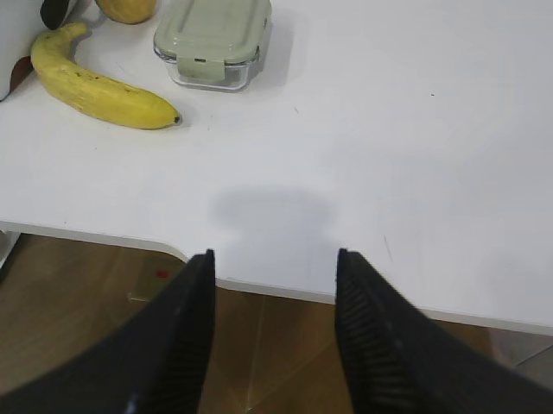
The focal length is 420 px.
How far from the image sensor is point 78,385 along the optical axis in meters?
0.06

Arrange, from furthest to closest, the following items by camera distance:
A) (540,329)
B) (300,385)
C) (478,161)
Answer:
(300,385) > (478,161) > (540,329)

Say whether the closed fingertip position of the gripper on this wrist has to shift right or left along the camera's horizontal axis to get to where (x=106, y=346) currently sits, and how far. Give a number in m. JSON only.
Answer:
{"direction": "left", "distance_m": 0.029}

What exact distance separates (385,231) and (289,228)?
0.08 metres

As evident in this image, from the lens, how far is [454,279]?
343mm

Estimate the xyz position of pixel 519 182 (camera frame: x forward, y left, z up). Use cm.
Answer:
(40.4, -22.8, 0.8)

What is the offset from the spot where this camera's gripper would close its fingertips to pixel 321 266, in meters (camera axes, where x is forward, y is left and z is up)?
(0.223, -0.036, -0.036)

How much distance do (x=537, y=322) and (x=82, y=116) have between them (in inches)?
17.46

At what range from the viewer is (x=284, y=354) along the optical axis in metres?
1.12

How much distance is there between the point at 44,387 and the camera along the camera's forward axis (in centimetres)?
6.2

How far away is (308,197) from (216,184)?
0.09 meters

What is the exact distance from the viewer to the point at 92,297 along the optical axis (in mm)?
1163

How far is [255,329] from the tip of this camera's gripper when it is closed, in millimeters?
1096

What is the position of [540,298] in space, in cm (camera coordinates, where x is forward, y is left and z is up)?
(33.7, -20.6, -8.5)

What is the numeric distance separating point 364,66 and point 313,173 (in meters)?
0.17

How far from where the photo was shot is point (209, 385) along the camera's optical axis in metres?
1.07

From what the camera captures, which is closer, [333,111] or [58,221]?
[58,221]

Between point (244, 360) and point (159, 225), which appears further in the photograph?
point (244, 360)

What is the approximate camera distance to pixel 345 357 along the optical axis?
0.359 ft

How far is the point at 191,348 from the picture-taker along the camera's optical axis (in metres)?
0.09

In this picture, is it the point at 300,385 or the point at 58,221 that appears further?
the point at 300,385

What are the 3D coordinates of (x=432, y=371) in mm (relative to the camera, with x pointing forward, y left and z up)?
(66, -24, -28)

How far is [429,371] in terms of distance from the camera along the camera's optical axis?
66mm

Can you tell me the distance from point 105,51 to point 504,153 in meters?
0.44

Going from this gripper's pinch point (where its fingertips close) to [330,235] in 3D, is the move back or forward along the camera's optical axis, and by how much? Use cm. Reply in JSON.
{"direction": "forward", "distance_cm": 24.0}

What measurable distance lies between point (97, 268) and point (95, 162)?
3.016 feet

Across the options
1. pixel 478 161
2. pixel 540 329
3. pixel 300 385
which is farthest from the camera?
pixel 300 385
